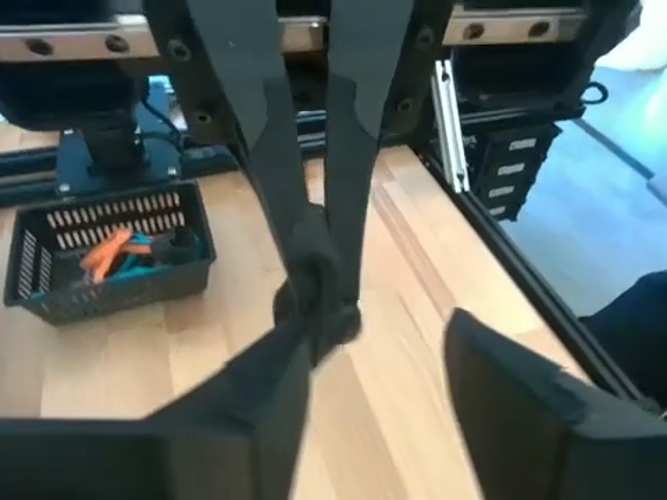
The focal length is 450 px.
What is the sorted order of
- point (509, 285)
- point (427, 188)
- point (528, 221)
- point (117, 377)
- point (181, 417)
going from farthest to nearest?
point (528, 221) → point (427, 188) → point (509, 285) → point (117, 377) → point (181, 417)

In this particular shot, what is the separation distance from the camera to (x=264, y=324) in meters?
0.40

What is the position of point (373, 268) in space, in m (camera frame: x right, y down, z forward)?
(0.040, 0.019, 0.450)

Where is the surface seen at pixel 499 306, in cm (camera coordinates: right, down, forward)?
(15.9, 5.4, 42.9)

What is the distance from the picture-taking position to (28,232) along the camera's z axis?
0.40 metres

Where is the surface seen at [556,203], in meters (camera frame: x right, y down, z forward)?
(0.954, -0.199, 1.914)

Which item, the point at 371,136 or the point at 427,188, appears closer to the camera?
the point at 371,136

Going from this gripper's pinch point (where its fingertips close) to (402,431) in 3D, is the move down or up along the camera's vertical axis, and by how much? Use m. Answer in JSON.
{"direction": "down", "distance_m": 0.118}

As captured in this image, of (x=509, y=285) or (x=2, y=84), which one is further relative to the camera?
(x=509, y=285)

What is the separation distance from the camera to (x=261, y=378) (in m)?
0.07

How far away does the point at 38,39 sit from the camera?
0.12 meters

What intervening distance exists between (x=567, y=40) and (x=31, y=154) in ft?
1.80

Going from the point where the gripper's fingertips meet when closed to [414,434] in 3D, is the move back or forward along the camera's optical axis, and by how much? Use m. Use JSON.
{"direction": "forward", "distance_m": 0.229}

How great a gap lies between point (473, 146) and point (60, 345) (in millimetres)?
565

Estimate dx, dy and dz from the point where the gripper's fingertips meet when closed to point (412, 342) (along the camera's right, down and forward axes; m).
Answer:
(0.058, 0.061, 0.284)

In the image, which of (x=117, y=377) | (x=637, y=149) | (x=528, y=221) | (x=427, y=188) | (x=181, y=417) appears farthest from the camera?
(x=637, y=149)

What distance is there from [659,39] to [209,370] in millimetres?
3543

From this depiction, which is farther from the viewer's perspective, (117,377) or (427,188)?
(427,188)

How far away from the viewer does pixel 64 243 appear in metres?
0.42

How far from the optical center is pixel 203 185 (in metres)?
0.52

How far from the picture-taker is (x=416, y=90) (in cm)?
12.1

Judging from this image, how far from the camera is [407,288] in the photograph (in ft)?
1.43

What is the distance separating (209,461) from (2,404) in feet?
1.25

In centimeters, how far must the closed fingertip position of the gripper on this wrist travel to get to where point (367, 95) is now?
5.9

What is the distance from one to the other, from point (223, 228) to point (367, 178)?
14.97 inches

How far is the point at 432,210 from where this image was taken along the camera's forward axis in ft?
1.70
